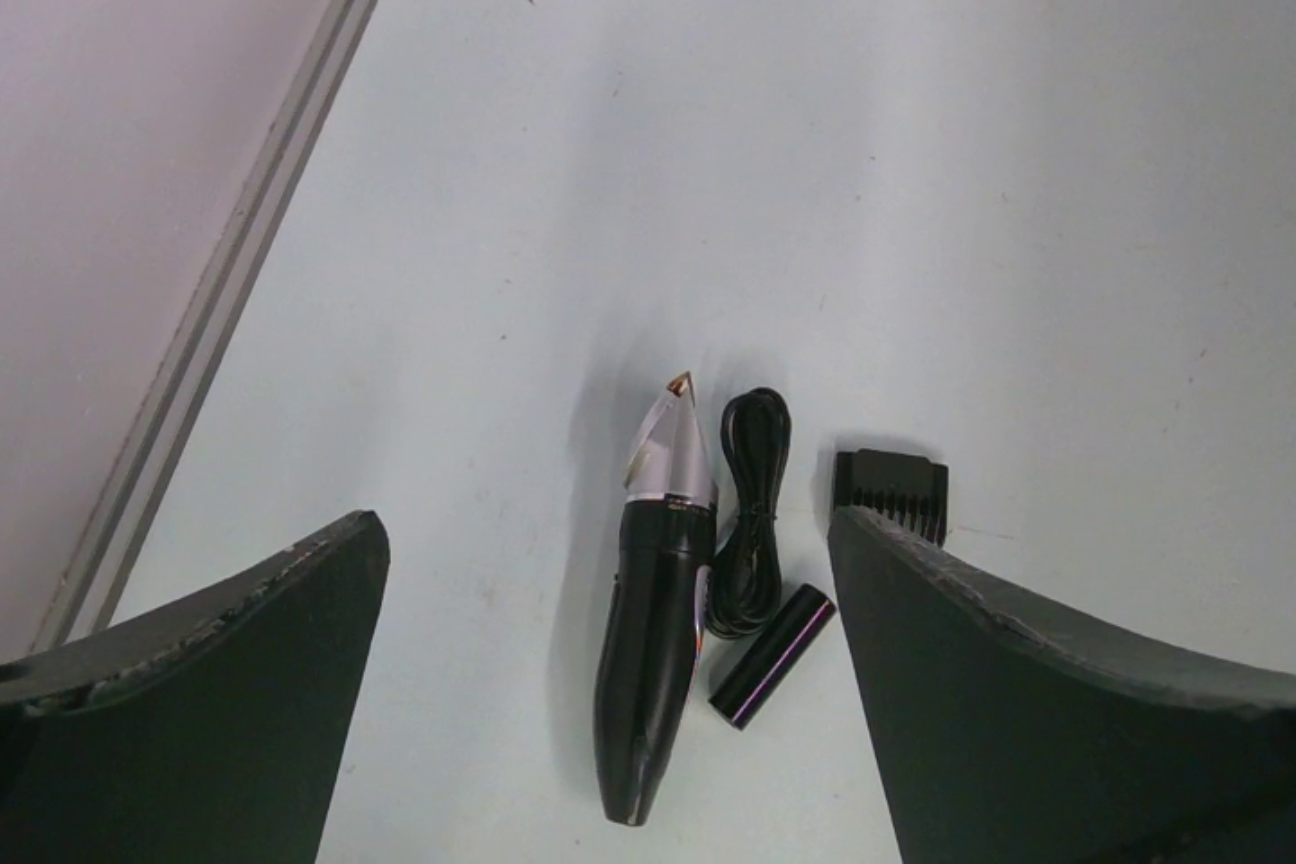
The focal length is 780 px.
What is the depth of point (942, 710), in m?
0.10
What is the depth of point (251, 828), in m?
0.09
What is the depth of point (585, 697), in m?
0.33
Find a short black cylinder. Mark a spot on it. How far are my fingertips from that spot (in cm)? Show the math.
Where the fingertips would meet: at (605, 532), depth ≈ 14.9 cm
Short black cylinder: at (774, 652), depth ≈ 31.6 cm
Forward = object depth − fingertip depth = 31.6 − 14.9 = 16.7 cm
Right of the fingertips ≈ 6.7 cm
Down from the fingertips ≈ 7.1 cm
Straight-line distance = √(forward² + right² + down²) = √(16.7² + 6.7² + 7.1²) = 19.3 cm
